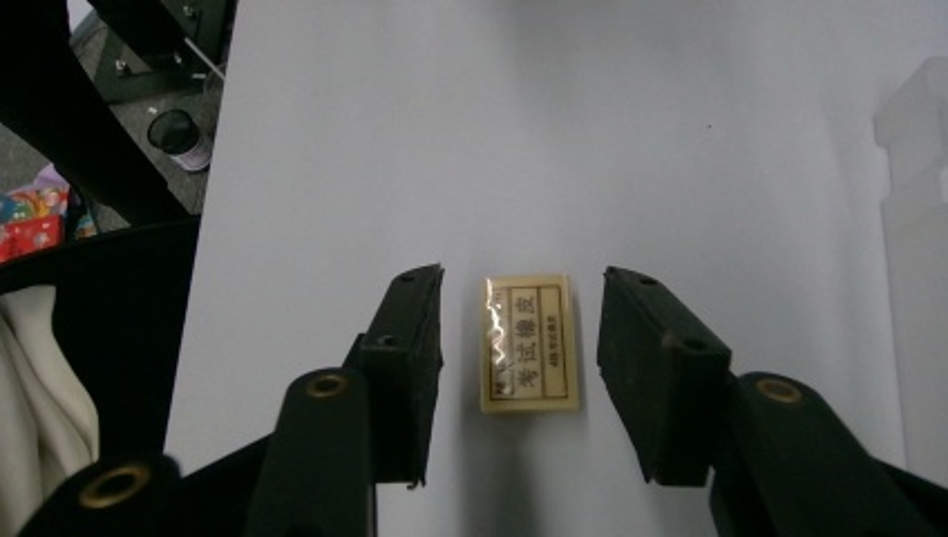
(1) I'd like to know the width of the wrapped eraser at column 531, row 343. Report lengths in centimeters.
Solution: 2.1 cm.
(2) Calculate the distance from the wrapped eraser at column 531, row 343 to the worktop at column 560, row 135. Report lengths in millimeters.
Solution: 70 mm.
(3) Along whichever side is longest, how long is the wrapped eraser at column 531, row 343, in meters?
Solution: 0.032 m.
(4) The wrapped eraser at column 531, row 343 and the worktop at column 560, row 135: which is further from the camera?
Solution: The worktop.
